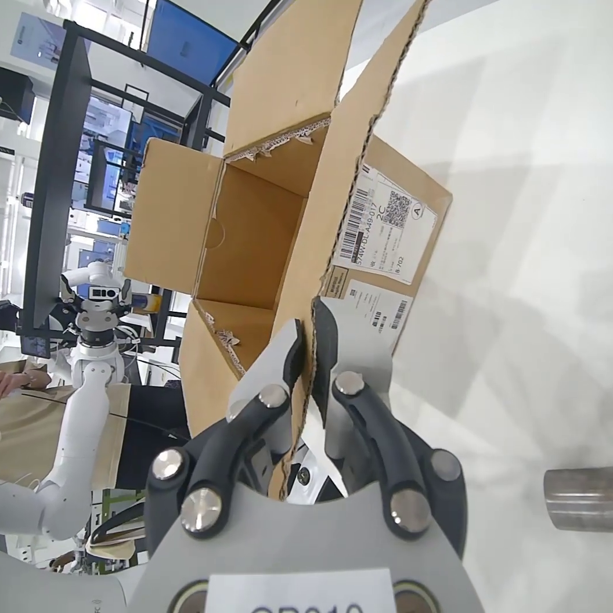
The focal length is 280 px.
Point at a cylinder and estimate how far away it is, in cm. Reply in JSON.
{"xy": [597, 498], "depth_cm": 15.2}
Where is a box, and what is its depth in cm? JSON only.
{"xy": [246, 220], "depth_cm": 47.3}
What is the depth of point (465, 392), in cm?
25.9
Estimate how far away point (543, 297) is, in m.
0.216
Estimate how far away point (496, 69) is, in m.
0.255
